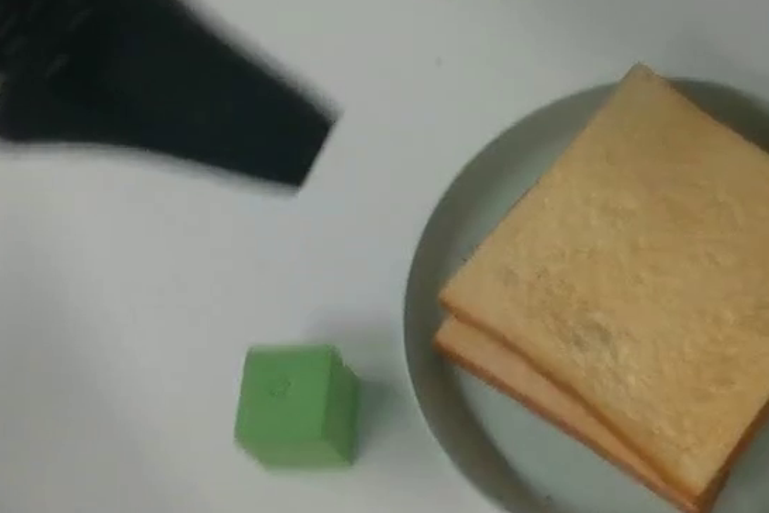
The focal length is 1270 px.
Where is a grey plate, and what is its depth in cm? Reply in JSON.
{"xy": [523, 462], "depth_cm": 46.4}
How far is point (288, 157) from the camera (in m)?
0.320
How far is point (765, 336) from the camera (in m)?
0.426
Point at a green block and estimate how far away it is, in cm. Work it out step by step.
Position in the image: (297, 389)
Endpoints: (297, 345), (297, 467)
Size in the image = 467 - 345 = 122 px
Real size ≈ 4.4 cm
Distance = focal length × real size / size in the image = 1270 × 4.4 / 122 = 45.8 cm
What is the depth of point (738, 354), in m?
0.426
